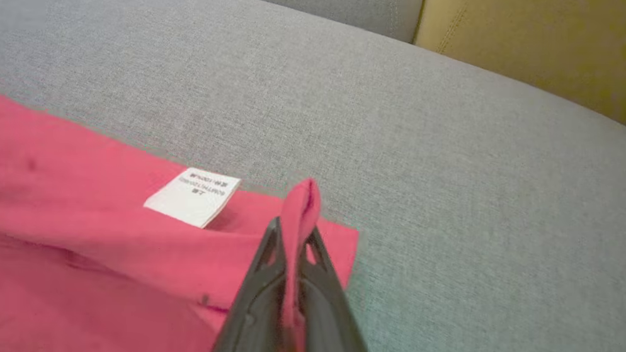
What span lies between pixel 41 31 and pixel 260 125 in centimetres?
20.6

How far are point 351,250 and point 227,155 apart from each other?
0.320ft

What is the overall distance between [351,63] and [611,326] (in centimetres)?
25.3

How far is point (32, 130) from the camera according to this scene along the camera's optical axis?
0.168m

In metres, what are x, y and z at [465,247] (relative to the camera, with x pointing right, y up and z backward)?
(0.092, -0.044, -0.192)

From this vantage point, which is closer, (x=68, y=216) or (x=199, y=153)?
(x=68, y=216)

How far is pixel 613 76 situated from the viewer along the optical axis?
0.382 meters

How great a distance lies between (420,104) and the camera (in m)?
0.259

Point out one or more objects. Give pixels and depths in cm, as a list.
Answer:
- mustard-yellow cushion (546, 24): 36.1 cm

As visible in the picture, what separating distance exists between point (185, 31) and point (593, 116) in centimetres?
39.1

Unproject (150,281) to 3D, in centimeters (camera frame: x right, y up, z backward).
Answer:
(-7.1, -4.6, -12.8)

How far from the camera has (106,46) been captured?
0.787 ft

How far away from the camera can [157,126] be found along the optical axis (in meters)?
0.202

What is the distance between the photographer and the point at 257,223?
159 millimetres

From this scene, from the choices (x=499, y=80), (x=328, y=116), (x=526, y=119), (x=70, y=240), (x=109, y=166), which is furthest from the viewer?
(x=499, y=80)

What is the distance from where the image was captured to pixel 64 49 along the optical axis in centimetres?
23.2

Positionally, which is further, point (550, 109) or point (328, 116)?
point (550, 109)

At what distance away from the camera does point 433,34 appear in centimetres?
44.9
